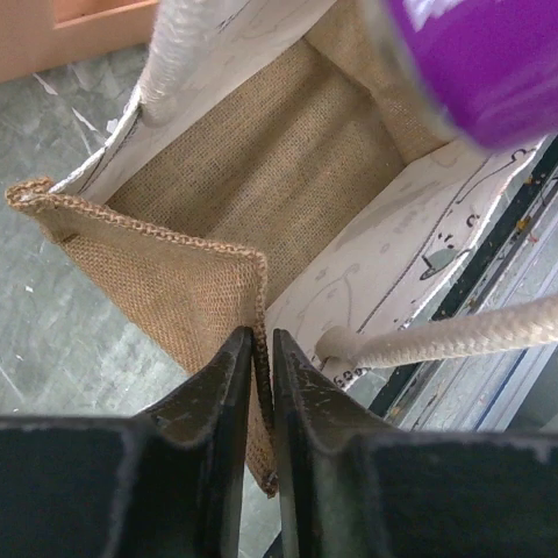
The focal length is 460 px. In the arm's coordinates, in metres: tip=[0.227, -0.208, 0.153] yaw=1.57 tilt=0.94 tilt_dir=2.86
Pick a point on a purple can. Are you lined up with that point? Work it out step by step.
Purple can: at (512, 72)
Spot straight below the gripper: (270, 339)
Error right in the picture ≈ 0.017 m
Error up in the picture ≈ 0.055 m
Picture right, in the arm's axes = (cos(yaw), sin(yaw)) = (cos(1.57), sin(1.57)) = (0.001, 1.000)
Picture up, in the arm's axes = (-sin(yaw), cos(yaw)) = (-1.000, 0.001)
Move = error right * picture right + error up * picture up = 0.017 * (0.001, 1.000) + 0.055 * (-1.000, 0.001) = (-0.055, 0.017) m
Goal = tip + move = (0.227, -0.208) + (-0.055, 0.017) = (0.172, -0.191) m
Length of the move = sqrt((-0.055)^2 + 0.017^2) = 0.058 m
Lined up (within 0.02 m)? 0.058 >= 0.02, so no
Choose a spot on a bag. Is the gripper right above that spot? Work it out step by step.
Bag: at (271, 186)
Spot straight below the gripper: (270, 339)
Error right in the picture ≈ 0.052 m
Error up in the picture ≈ 0.084 m
Picture right, in the arm's axes = (cos(yaw), sin(yaw)) = (cos(1.57), sin(1.57)) = (0.001, 1.000)
Picture up, in the arm's axes = (-sin(yaw), cos(yaw)) = (-1.000, 0.001)
Move = error right * picture right + error up * picture up = 0.052 * (0.001, 1.000) + 0.084 * (-1.000, 0.001) = (-0.084, 0.052) m
Goal = tip + move = (0.227, -0.208) + (-0.084, 0.052) = (0.143, -0.156) m
Length of the move = sqrt((-0.084)^2 + 0.052^2) = 0.099 m
Lined up (within 0.02 m)? 0.099 >= 0.02, so no
